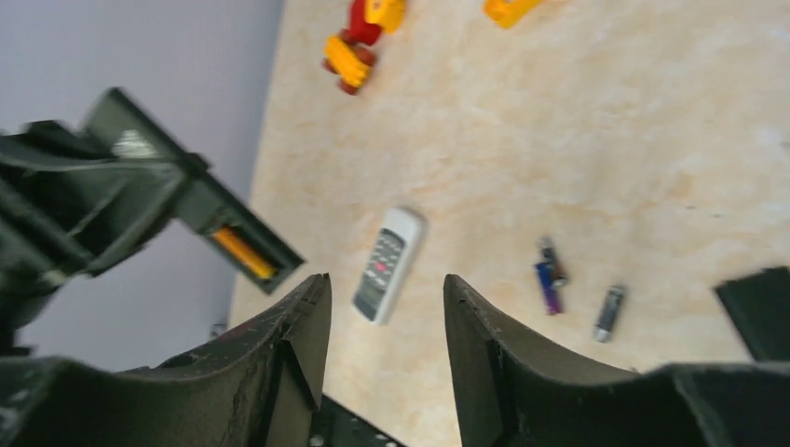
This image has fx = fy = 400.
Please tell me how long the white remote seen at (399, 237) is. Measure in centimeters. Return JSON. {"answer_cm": 13.2}
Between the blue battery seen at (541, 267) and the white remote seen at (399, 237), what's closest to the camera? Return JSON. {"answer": "blue battery"}
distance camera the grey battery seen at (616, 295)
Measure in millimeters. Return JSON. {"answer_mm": 293}
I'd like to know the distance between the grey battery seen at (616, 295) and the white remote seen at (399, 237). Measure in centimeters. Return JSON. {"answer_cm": 22.2}
